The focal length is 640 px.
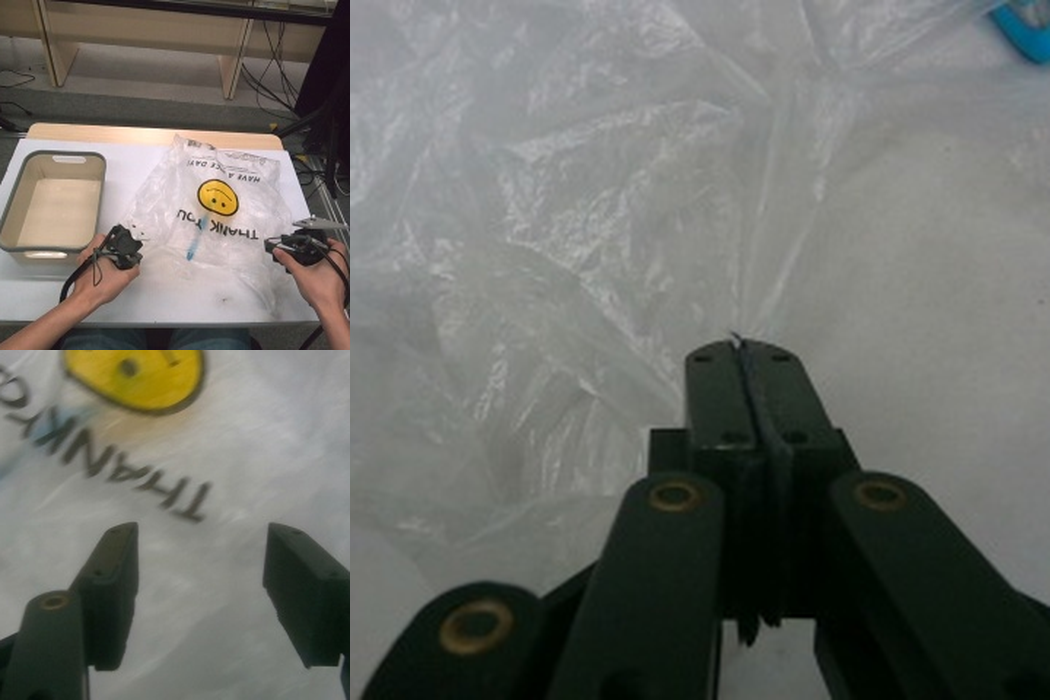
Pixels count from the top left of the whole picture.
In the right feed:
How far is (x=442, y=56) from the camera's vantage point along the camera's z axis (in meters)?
0.15

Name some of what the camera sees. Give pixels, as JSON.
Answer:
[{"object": "clear plastic bag", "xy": [506, 220]}]

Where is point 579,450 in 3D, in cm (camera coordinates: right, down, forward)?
(-2.2, 1.8, 11.6)

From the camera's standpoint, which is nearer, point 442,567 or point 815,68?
point 442,567

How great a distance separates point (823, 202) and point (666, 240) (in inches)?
1.47

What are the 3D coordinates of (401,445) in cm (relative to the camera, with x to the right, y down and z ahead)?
(-5.5, 1.7, 11.5)

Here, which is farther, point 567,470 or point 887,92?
point 887,92

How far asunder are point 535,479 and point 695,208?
0.06 m

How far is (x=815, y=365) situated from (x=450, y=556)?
0.08 meters

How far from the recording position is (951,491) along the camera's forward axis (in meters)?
0.13

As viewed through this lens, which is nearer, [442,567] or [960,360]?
[442,567]

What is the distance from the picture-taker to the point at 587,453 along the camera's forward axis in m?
0.12

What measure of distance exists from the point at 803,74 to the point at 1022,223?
0.06 metres

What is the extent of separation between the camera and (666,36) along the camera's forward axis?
0.489 ft

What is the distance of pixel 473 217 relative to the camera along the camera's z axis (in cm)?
13.6

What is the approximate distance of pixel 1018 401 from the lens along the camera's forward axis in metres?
0.13

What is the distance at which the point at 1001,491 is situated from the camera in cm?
12.6

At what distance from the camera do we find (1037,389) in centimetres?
13.1
